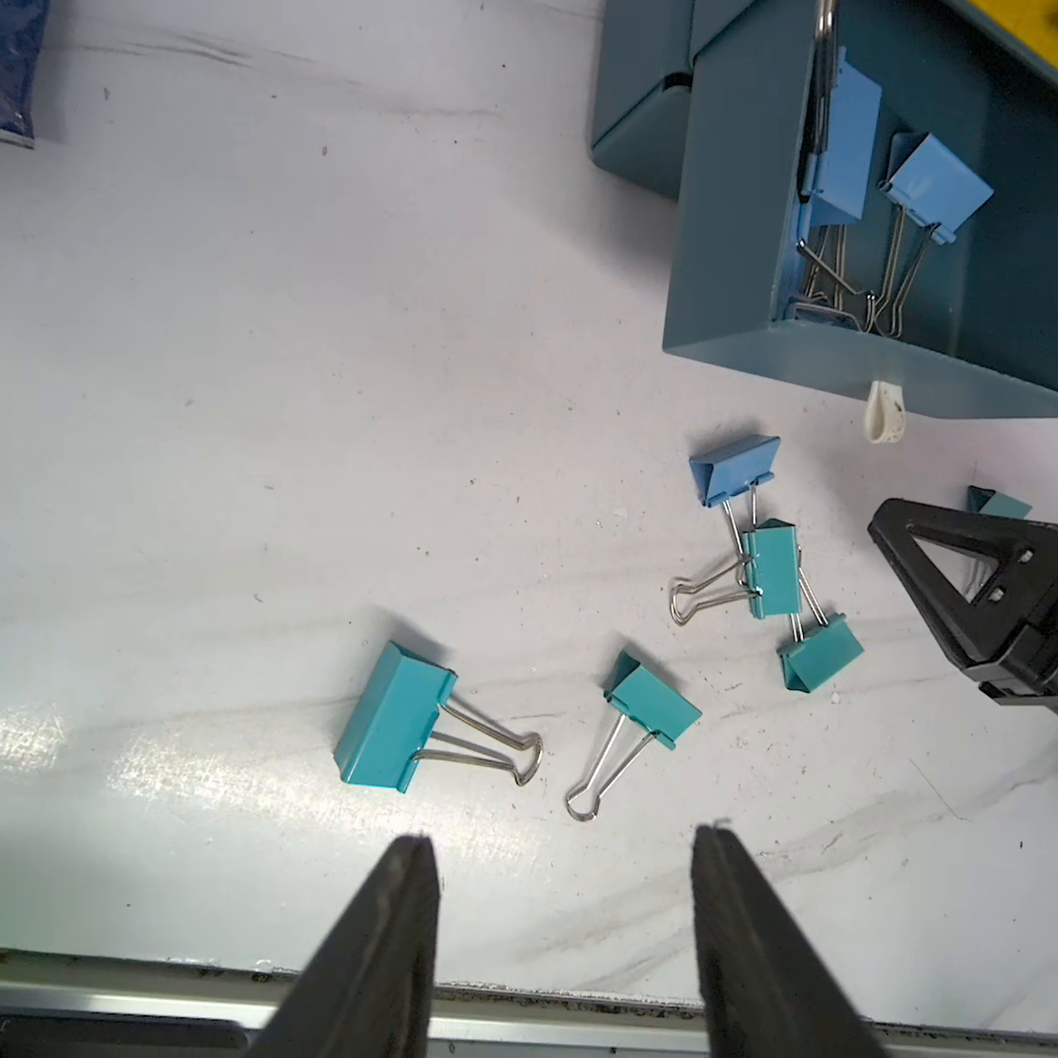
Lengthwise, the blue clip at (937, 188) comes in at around 5.0 cm.
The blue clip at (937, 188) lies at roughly 28.8 cm from the camera.
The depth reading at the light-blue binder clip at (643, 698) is 32.6 cm.
